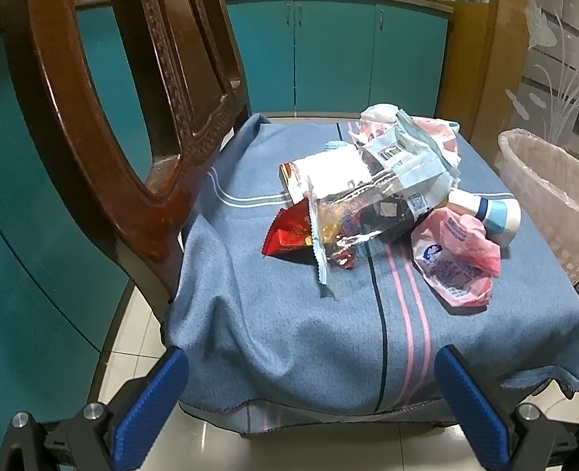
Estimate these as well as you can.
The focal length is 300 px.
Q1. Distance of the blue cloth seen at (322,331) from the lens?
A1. approx. 21.2 cm

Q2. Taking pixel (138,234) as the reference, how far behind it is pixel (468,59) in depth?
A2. approx. 95.0 cm

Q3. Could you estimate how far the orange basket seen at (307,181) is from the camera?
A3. No orange basket in view, so I can't say.

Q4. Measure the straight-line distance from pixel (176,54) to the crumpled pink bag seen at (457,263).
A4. approx. 30.4 cm

